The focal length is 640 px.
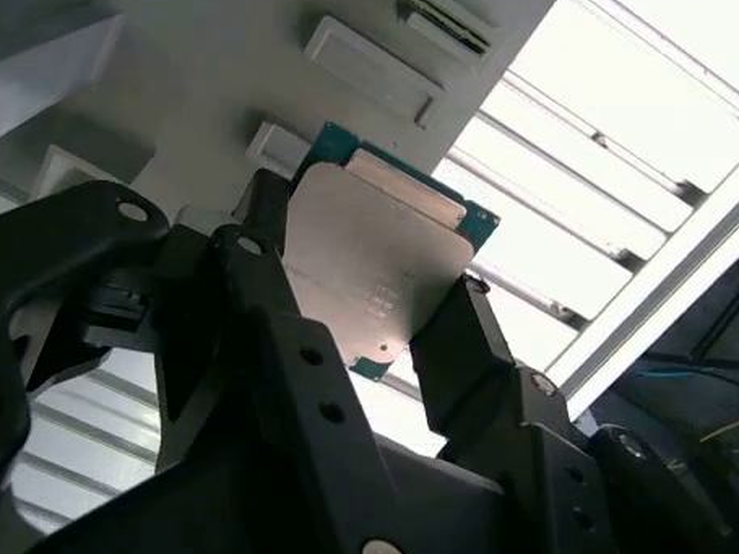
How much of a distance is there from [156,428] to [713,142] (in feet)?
1.027

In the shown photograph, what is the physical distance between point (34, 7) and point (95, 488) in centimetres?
26.9

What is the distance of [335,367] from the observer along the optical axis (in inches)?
3.36

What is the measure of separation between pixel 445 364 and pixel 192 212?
62mm

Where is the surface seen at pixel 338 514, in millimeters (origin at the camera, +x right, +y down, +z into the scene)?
(-3, 23, 63)

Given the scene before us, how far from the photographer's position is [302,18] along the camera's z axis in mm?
250

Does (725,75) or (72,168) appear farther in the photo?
(725,75)

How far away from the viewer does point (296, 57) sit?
25.7cm

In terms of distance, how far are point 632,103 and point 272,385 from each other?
25.4cm

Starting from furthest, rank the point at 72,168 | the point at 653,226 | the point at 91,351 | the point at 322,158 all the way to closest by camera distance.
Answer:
the point at 653,226
the point at 72,168
the point at 322,158
the point at 91,351

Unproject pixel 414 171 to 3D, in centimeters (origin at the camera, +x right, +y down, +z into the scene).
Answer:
(0.9, -2.2, 13.8)

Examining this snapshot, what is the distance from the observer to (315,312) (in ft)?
0.485

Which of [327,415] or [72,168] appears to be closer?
[327,415]

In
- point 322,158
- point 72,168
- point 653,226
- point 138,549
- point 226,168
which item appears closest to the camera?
point 138,549

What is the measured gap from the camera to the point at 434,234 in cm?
14.1

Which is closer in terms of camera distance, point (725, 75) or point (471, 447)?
point (471, 447)

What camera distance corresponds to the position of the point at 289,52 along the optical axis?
256 millimetres

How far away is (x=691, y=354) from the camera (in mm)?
1303

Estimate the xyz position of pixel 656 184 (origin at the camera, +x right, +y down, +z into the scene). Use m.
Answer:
(0.130, -0.042, 0.300)

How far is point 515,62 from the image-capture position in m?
0.269

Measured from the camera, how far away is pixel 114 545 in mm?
58
